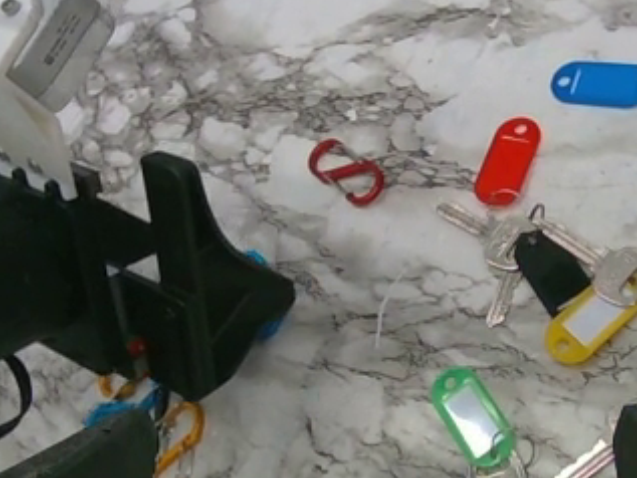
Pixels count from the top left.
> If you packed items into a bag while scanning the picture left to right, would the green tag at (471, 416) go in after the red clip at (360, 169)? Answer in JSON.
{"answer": "yes"}
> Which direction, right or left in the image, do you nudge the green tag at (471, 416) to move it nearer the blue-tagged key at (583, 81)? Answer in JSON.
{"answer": "right"}
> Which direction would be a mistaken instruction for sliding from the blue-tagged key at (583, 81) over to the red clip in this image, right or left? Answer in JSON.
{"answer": "right"}
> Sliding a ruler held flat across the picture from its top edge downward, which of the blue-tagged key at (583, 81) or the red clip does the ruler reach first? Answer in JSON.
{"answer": "the blue-tagged key"}
